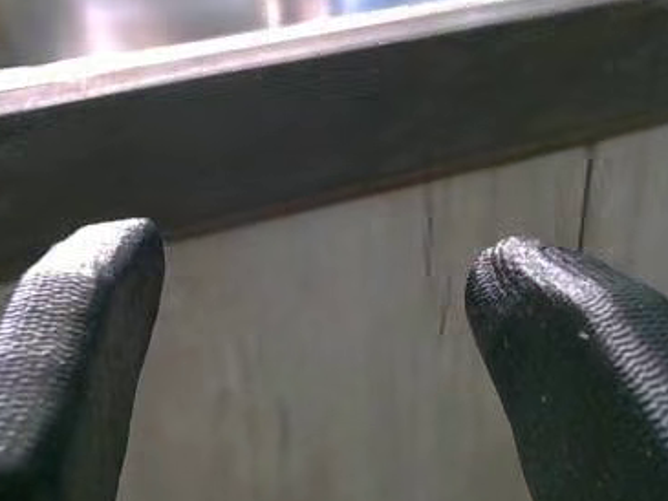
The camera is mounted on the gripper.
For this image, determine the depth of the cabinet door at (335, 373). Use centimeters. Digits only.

48

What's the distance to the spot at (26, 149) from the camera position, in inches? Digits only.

13

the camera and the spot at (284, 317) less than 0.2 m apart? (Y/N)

N

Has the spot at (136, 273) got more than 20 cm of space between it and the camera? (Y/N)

N

